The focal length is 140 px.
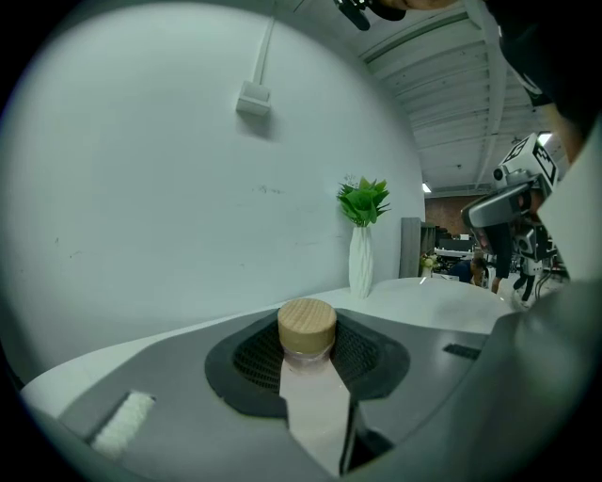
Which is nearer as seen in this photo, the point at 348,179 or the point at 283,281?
the point at 283,281

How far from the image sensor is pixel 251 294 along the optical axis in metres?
0.336

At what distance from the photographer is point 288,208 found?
38.7 centimetres

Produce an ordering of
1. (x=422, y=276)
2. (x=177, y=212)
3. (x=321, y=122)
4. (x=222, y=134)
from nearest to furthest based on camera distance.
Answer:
1. (x=177, y=212)
2. (x=222, y=134)
3. (x=321, y=122)
4. (x=422, y=276)

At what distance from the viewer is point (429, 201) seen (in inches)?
142.20

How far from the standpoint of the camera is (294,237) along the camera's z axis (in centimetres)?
40.3

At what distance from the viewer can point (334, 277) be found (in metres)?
0.502

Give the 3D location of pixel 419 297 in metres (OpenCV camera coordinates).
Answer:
(0.346, 0.172, 0.332)

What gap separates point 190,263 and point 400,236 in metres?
1.111

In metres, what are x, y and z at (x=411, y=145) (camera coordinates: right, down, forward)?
(1.238, -1.078, 1.204)

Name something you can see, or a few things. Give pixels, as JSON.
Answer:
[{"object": "small clear bottle", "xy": [308, 329]}]

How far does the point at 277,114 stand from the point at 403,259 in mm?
1074

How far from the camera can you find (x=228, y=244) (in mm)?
302

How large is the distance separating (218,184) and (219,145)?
10.1 centimetres

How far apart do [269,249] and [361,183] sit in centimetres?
30.7

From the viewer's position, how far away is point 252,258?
336 mm

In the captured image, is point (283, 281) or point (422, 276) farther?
point (422, 276)

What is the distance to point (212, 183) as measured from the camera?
0.274 m
